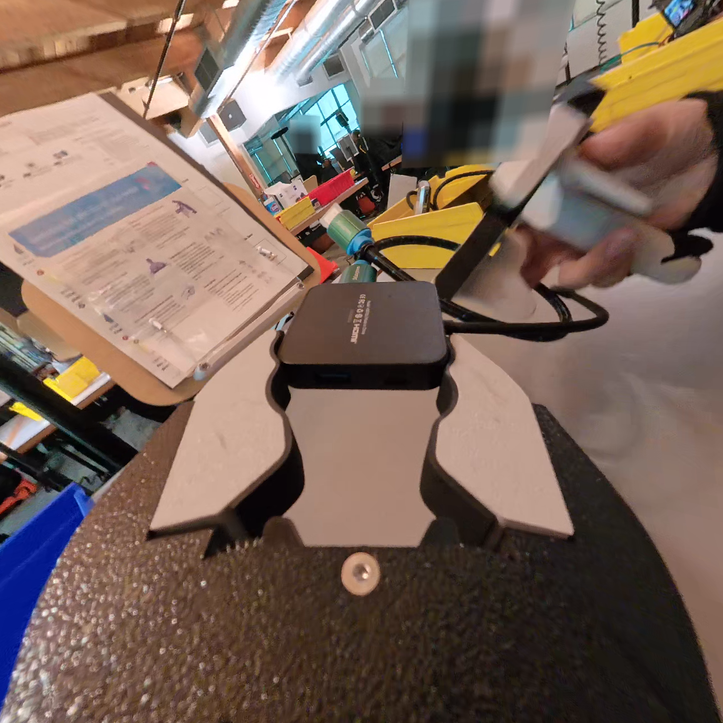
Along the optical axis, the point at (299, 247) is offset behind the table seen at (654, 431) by 33.9 cm.
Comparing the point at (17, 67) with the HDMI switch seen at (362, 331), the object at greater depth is the point at (17, 67).
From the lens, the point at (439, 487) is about 7.1 cm away.
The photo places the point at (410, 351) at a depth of 10.7 cm.
